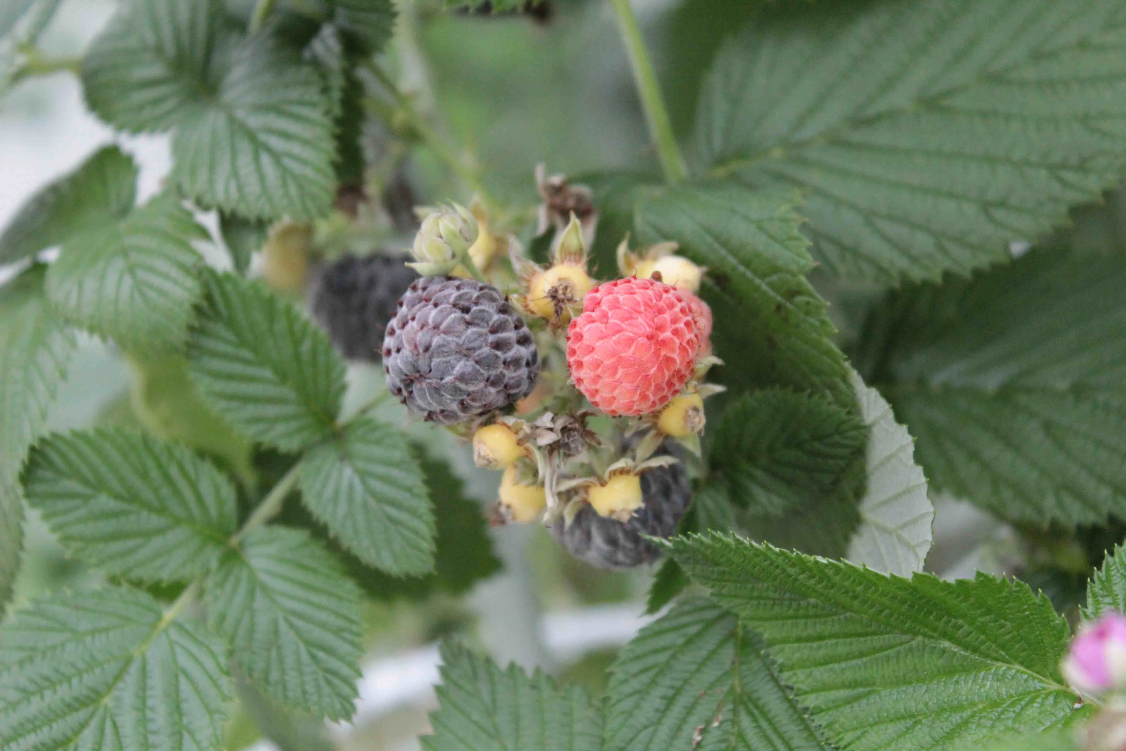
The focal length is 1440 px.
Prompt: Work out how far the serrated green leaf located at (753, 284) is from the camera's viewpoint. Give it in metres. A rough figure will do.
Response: Somewhere near 0.16m.

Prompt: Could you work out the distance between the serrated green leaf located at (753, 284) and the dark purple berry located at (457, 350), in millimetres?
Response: About 36mm apart.

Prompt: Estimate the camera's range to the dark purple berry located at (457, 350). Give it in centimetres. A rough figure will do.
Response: Its depth is about 14cm.

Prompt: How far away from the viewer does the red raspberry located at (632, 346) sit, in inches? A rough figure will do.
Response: Around 5in.

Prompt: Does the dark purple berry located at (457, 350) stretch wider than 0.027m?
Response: No.

